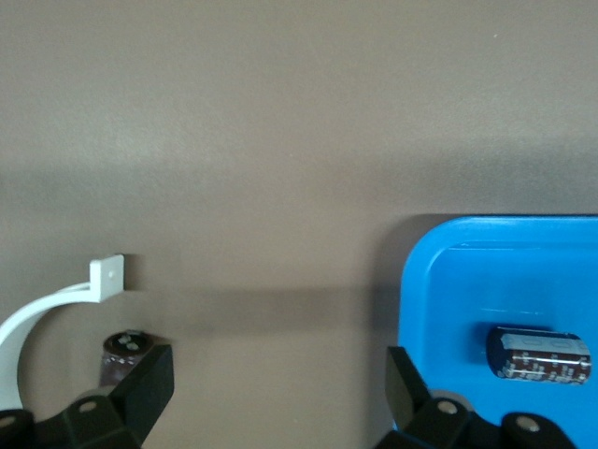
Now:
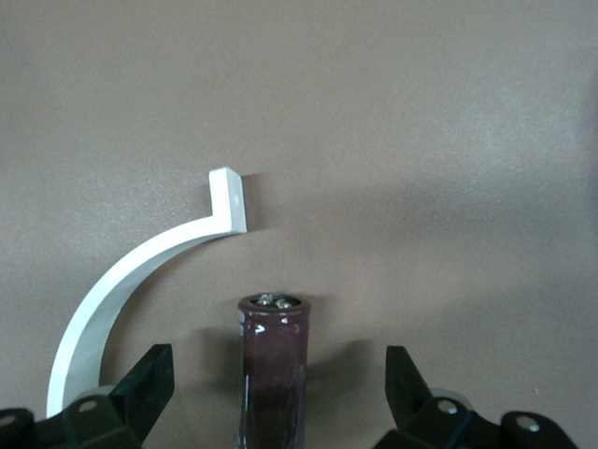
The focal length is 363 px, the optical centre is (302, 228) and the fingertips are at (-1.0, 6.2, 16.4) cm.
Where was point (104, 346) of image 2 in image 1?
[16, 367]
